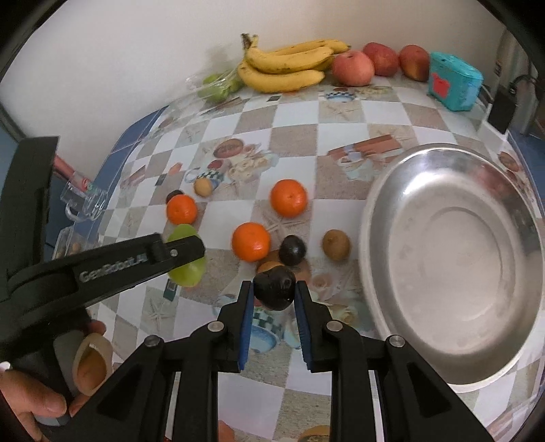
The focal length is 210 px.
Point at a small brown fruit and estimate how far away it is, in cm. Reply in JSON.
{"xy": [336, 244], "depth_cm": 16.2}
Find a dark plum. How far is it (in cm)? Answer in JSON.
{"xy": [274, 287], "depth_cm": 12.1}
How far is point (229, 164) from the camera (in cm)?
27.2
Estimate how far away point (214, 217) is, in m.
0.243
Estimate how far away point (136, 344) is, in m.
0.206
